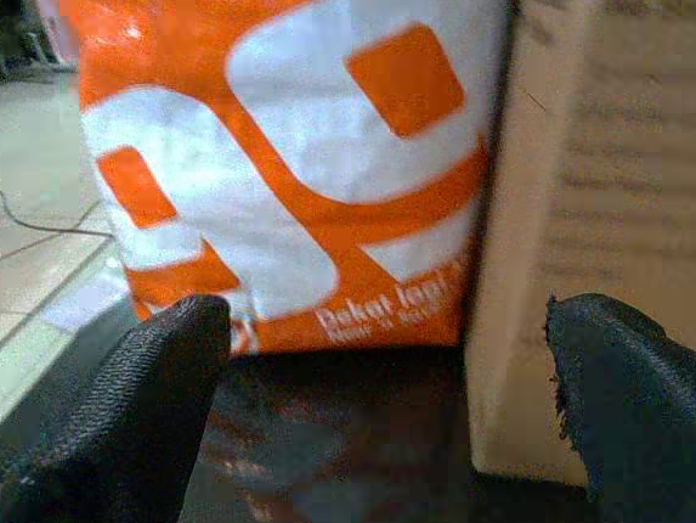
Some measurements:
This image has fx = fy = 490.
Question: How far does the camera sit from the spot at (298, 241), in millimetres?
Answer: 329

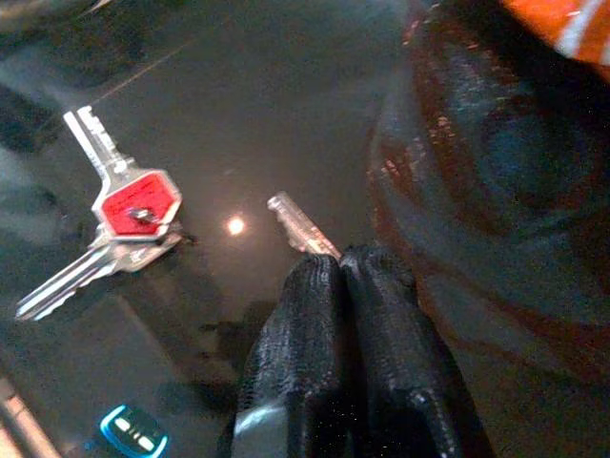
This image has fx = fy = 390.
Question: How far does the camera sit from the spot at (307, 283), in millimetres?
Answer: 80

